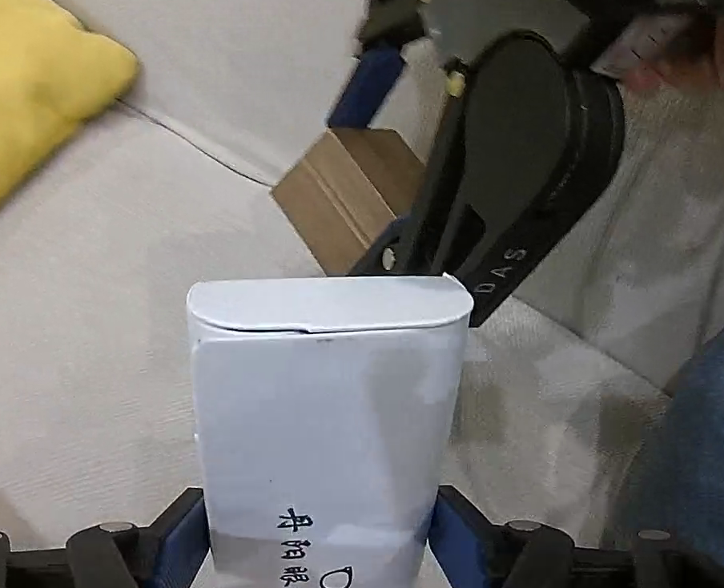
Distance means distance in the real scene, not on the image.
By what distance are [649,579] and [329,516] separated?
6.6cm

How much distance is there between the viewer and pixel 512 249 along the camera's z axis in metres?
0.154

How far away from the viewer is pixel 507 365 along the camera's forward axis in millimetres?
299

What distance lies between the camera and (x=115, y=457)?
10.95 inches

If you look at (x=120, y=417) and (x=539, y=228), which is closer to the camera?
(x=539, y=228)

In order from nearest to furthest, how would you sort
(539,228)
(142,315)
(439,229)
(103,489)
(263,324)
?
(263,324) < (539,228) < (439,229) < (103,489) < (142,315)

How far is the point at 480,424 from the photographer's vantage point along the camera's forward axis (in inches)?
11.14

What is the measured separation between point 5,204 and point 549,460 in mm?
398

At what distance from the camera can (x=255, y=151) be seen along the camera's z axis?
1.300ft

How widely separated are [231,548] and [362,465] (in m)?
0.036

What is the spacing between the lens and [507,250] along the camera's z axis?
0.507ft

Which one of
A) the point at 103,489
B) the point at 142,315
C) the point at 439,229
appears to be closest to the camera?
the point at 439,229

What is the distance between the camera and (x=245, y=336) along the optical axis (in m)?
0.101

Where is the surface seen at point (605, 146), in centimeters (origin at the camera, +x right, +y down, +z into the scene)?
(5.6, -3.5, 12.7)

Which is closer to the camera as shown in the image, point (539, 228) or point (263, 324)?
point (263, 324)

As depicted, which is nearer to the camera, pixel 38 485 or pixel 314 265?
pixel 38 485

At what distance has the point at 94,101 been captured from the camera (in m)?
0.410

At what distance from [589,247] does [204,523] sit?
0.245m

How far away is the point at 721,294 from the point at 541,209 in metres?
0.187

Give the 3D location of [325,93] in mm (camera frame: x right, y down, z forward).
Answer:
(-20, -118, 339)

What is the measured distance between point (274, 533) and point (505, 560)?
4.9 centimetres

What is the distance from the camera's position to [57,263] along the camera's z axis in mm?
351

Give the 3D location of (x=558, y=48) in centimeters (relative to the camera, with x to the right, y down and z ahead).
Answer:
(4.5, -5.7, 12.5)
